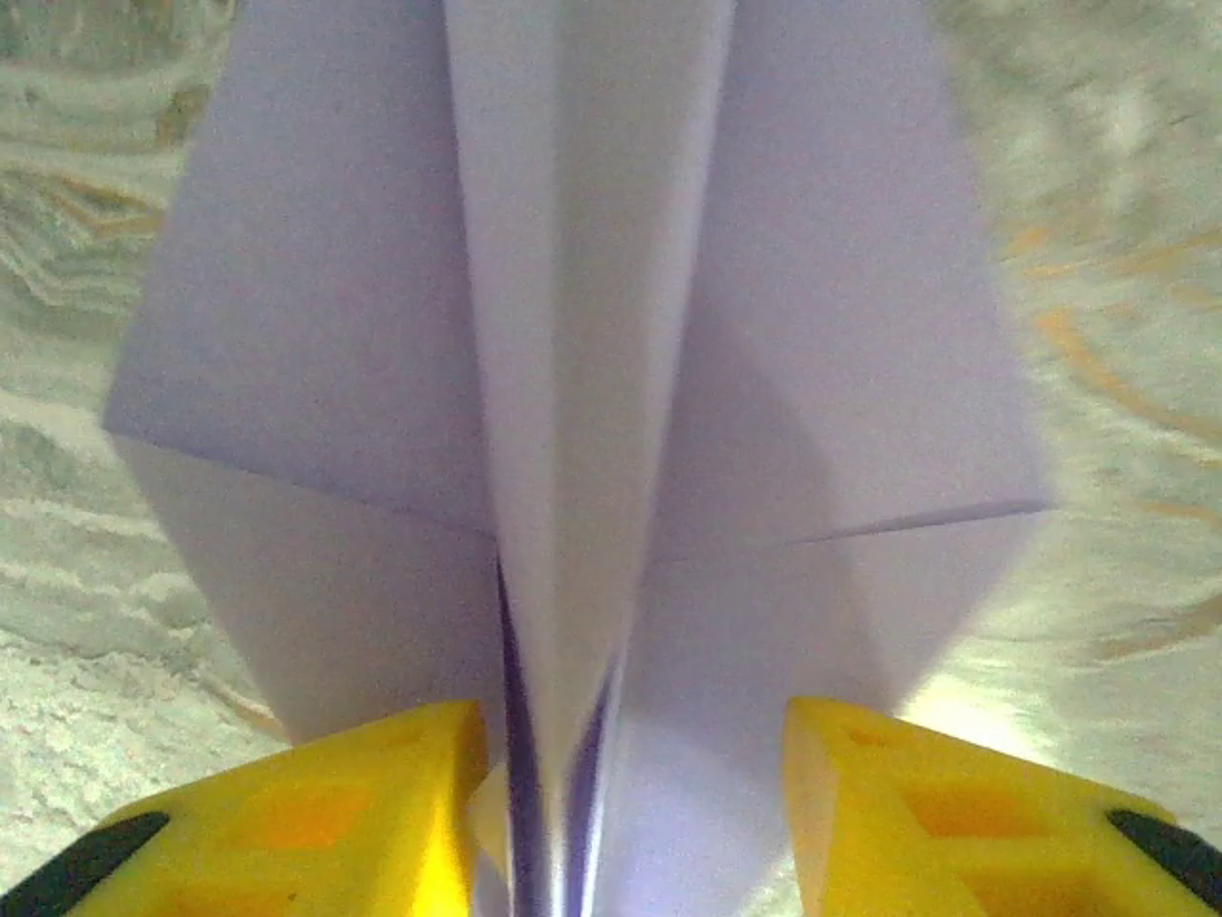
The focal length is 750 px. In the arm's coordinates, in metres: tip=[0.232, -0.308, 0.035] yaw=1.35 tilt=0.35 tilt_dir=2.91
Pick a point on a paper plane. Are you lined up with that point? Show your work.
Paper plane: pixel (764, 344)
Where the gripper would land: (630, 682)
Gap right in the image ≈ 0.019 m
Gap up in the image ≈ 0.049 m
Image right, in the arm's axes = (cos(yaw), sin(yaw)) = (cos(1.35), sin(1.35)) = (0.219, 0.976)
Image up, in the arm's axes = (-sin(yaw), cos(yaw)) = (-0.976, 0.219)
Move = gap right × image right + gap up × image up = 0.019 × (0.219, 0.976) + 0.049 × (-0.976, 0.219) = (-0.044, 0.029) m
Goal = tip + move = (0.232, -0.308) + (-0.044, 0.029) = (0.188, -0.279) m
Length of the move = √((-0.044)² + 0.029²) = 0.053 m
Lined up (within 0.02 m)? 0.053 ≥ 0.02, so no
